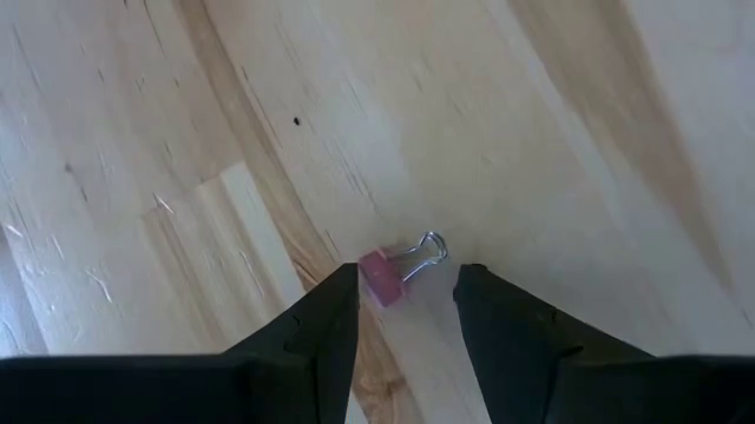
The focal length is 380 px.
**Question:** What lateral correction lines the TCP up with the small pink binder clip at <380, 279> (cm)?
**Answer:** Left: 1.0 cm

